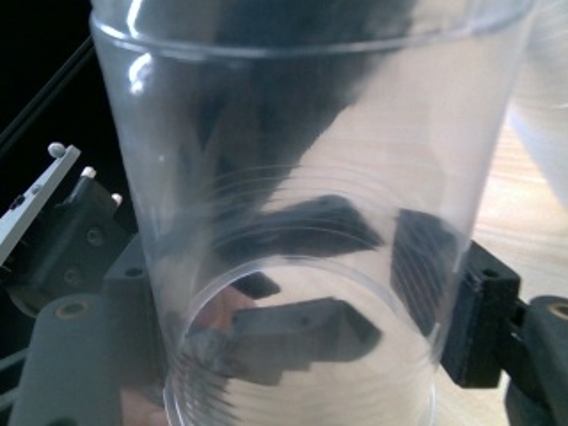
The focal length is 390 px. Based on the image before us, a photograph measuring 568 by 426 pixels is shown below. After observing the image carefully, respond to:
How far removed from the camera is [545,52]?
128mm

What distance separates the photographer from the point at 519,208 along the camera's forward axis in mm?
250

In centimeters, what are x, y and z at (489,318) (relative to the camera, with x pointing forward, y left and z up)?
(7.5, -3.8, -2.0)

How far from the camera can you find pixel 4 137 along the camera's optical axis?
3.268 feet

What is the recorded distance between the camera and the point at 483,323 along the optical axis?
0.075m

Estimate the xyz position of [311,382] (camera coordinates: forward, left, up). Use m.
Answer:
(0.066, -0.005, -0.029)

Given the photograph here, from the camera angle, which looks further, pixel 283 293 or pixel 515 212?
pixel 515 212

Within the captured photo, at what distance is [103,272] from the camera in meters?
0.165

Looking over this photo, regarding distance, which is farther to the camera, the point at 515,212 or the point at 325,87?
the point at 515,212

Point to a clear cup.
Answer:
(283, 231)

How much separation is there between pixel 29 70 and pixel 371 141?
129.4 cm

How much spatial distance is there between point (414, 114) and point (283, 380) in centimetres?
4.7

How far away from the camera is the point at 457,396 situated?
203 mm

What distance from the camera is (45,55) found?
1061 mm

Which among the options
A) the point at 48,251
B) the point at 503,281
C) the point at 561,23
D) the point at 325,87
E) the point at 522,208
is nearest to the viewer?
the point at 325,87

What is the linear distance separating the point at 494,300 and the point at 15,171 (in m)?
1.220

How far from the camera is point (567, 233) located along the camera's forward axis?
0.220 meters
